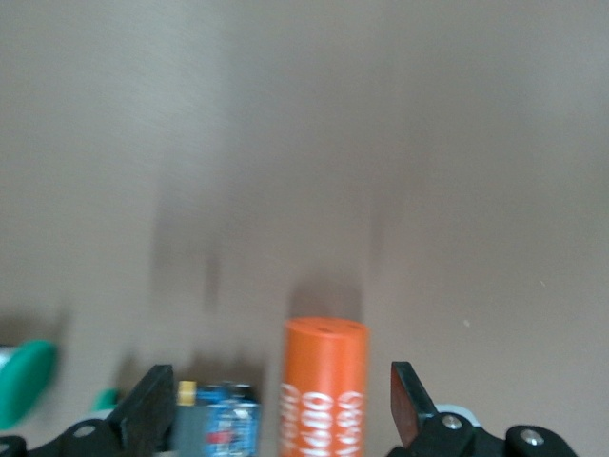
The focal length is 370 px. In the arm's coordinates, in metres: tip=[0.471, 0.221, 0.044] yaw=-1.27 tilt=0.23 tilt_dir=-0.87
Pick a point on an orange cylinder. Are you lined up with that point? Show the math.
Orange cylinder: pixel (322, 404)
Where the gripper would land: (271, 338)
Error right in the picture ≈ 0.021 m
Error up in the picture ≈ -0.023 m
Picture right, in the arm's axes = (cos(yaw), sin(yaw)) = (cos(-1.27), sin(-1.27)) = (0.296, -0.955)
Picture up, in the arm's axes = (-sin(yaw), cos(yaw)) = (0.955, 0.296)
Move = error right × picture right + error up × picture up = 0.021 × (0.296, -0.955) + (-0.023) × (0.955, 0.296) = (-0.016, -0.027) m
Target = tip + move = (0.471, 0.221) + (-0.016, -0.027) = (0.455, 0.194) m
Length of the move = √((-0.016)² + (-0.027)²) = 0.031 m
Lined up (within 0.02 m)? 0.031 ≥ 0.02, so no
